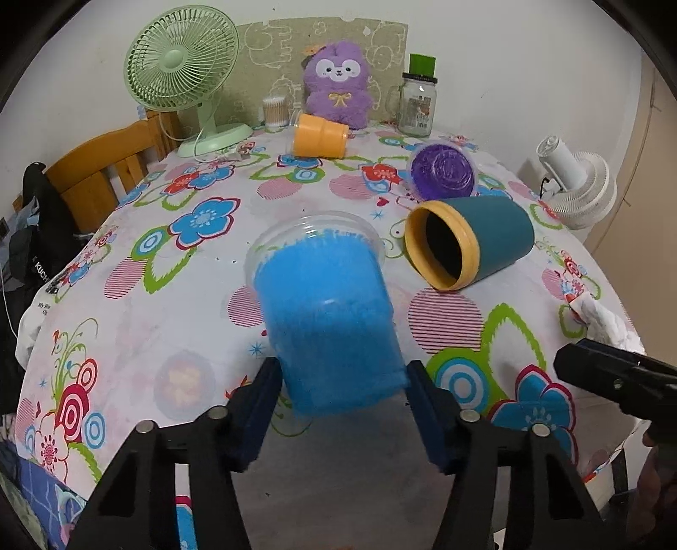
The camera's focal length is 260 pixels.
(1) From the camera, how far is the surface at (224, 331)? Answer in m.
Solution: Maybe 0.161 m.
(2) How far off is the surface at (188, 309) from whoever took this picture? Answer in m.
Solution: Estimated at 0.171 m.
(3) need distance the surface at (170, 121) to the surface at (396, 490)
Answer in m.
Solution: I'd say 0.750 m.
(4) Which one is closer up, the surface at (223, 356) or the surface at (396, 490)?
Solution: The surface at (396, 490) is in front.
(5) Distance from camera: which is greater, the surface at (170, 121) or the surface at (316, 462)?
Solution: the surface at (170, 121)
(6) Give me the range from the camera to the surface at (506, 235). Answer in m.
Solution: Roughly 0.161 m from the viewpoint.
